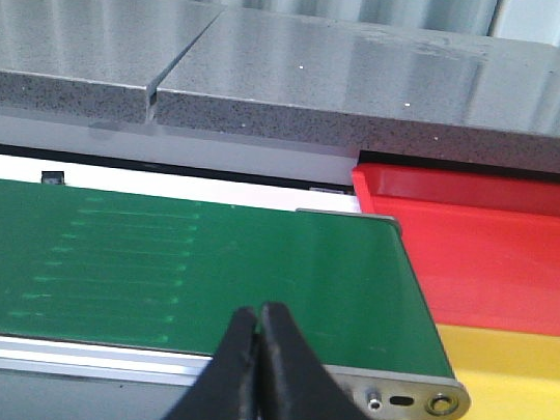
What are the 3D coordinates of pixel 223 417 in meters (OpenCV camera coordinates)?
(-0.008, 0.029, 0.072)

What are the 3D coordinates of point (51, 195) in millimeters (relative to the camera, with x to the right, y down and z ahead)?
(-160, -10, 352)

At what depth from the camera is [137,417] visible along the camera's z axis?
26.3 cm

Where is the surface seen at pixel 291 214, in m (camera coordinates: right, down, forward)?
(0.009, 0.003, 0.371)

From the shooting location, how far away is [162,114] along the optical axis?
1.694ft

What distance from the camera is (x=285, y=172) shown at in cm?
56.2

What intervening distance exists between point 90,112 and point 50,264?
262 millimetres

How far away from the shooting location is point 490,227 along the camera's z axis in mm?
532

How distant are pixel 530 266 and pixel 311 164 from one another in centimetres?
23.0

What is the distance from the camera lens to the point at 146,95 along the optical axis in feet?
1.65

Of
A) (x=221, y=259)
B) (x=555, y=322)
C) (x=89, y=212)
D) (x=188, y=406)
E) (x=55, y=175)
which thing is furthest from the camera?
(x=55, y=175)

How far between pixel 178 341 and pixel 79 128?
14.47 inches

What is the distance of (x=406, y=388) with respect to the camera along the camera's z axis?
0.815ft

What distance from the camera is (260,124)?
0.52 m

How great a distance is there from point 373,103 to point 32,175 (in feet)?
1.19

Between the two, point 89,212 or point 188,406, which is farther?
point 89,212

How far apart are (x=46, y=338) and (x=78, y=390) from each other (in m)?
0.03

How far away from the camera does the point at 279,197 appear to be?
0.54 meters

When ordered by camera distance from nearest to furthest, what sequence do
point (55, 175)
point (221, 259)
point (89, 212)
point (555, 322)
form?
point (221, 259)
point (89, 212)
point (555, 322)
point (55, 175)

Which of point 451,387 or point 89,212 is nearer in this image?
point 451,387

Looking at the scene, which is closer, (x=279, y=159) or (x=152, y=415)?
(x=152, y=415)

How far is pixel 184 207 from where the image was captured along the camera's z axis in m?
0.36

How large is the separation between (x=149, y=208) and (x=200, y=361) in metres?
0.14
